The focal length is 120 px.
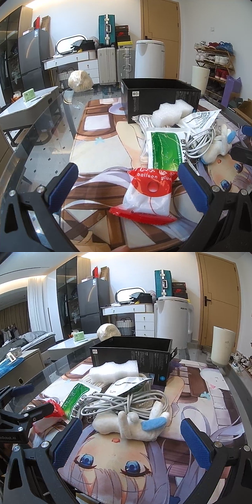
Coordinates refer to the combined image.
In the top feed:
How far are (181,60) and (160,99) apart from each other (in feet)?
9.008

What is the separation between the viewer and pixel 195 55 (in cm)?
174.6

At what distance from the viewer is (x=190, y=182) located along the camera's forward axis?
0.252ft

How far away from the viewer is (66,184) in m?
0.074

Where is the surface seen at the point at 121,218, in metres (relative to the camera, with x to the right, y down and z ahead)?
(-0.006, 0.096, 0.096)

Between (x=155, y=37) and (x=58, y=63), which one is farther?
(x=155, y=37)

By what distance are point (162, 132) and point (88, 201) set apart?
139mm

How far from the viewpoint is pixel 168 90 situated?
0.733 feet

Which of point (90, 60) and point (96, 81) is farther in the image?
point (96, 81)

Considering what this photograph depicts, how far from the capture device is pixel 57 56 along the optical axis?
5.095 ft

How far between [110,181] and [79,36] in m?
2.544

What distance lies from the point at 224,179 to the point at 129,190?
0.144 meters

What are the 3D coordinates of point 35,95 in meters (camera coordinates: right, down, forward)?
(-0.901, -0.307, 0.912)

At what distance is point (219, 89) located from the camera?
1.266 meters

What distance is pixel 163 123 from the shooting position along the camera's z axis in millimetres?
190

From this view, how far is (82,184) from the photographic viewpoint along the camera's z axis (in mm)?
132

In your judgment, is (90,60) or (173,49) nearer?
(90,60)
